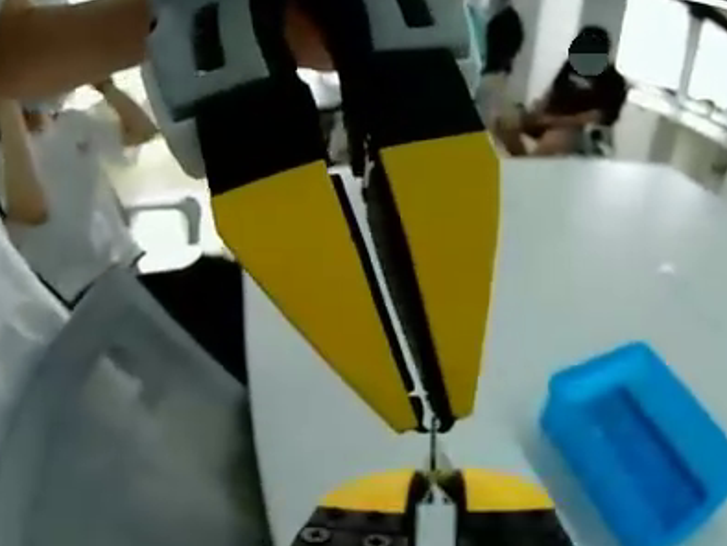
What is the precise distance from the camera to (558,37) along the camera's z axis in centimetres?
306.9

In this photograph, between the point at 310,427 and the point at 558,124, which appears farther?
the point at 558,124

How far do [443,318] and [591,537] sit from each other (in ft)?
0.889

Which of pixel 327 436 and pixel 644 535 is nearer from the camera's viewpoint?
pixel 644 535

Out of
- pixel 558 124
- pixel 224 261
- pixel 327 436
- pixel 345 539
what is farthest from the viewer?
pixel 558 124

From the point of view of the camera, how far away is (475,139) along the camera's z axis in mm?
76

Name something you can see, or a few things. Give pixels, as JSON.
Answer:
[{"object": "tweezers", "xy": [434, 449]}]

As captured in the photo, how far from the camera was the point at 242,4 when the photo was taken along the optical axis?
0.068m

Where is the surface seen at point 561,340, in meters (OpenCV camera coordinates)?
(0.209, 0.073, 0.375)

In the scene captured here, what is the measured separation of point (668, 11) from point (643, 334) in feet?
18.904

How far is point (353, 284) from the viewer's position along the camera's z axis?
7.6 cm

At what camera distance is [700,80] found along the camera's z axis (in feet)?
11.828

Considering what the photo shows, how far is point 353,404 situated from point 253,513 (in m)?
0.129

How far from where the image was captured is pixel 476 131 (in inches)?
2.98

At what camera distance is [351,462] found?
11.04 inches

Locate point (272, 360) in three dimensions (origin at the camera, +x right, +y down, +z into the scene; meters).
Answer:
(-0.090, 0.084, 0.366)

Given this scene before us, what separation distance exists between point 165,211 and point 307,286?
1.112m

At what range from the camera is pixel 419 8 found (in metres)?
0.074
